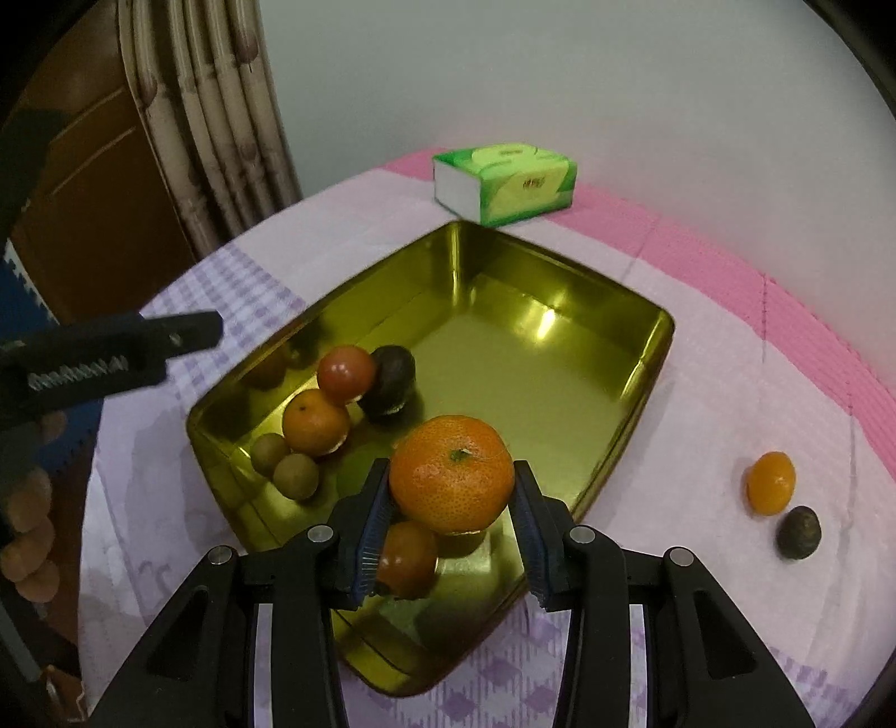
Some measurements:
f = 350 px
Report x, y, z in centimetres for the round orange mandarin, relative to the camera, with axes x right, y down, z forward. (0.0, 2.7, 9.7)
